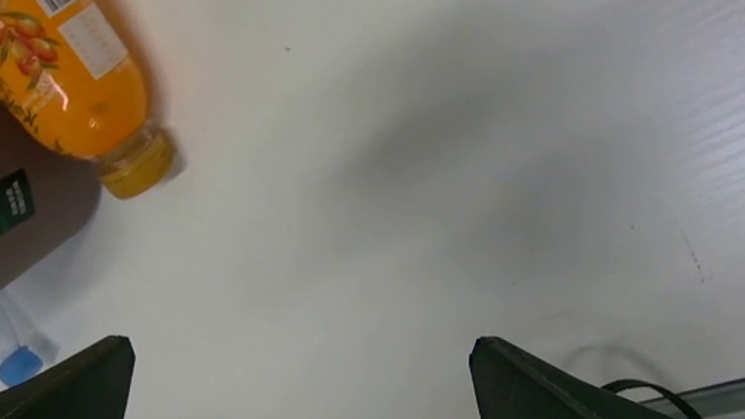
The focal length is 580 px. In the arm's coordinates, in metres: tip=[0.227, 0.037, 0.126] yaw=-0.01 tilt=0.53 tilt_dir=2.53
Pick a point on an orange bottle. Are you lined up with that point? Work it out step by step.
Orange bottle: pixel (27, 25)
Where the gripper would land: (442, 155)
Error right in the picture ≈ -0.168 m
Error up in the picture ≈ 0.054 m
Picture right, in the arm's axes = (cos(yaw), sin(yaw)) = (cos(-0.01), sin(-0.01)) = (1.000, -0.010)
Picture up, in the arm's axes = (-sin(yaw), cos(yaw)) = (0.010, 1.000)
Move = error right × picture right + error up × picture up = -0.168 × (1.000, -0.010) + 0.054 × (0.010, 1.000) = (-0.167, 0.056) m
New position = tip + move = (0.227, 0.037) + (-0.167, 0.056) = (0.060, 0.093) m
Length of the move = √((-0.167)² + 0.056²) = 0.176 m
Lined up (within 0.02 m)? 0.176 ≥ 0.02, so no
